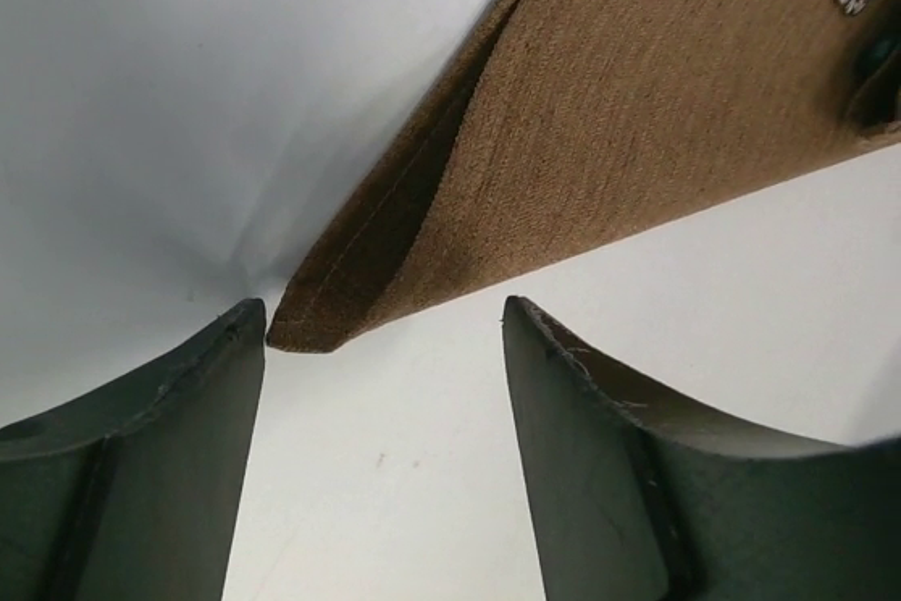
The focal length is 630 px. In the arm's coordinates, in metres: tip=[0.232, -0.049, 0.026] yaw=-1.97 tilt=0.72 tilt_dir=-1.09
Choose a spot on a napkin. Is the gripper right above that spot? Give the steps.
Napkin: at (675, 86)
Where the gripper would land: (354, 288)
Offset right in the image ≈ 0.118 m
Offset up in the image ≈ 0.043 m
Image right, in the arm's axes = (cos(yaw), sin(yaw)) = (cos(-1.97), sin(-1.97)) = (-0.389, -0.921)
Image up, in the arm's axes = (-sin(yaw), cos(yaw)) = (0.921, -0.389)
Move = offset right × image right + offset up × image up = 0.118 × (-0.389, -0.921) + 0.043 × (0.921, -0.389) = (-0.006, -0.125) m
Target = tip + move = (0.232, -0.049) + (-0.006, -0.125) = (0.226, -0.174) m
Length of the move = √((-0.006)² + (-0.125)²) = 0.125 m
Lined up (within 0.02 m)? 0.125 ≥ 0.02, so no
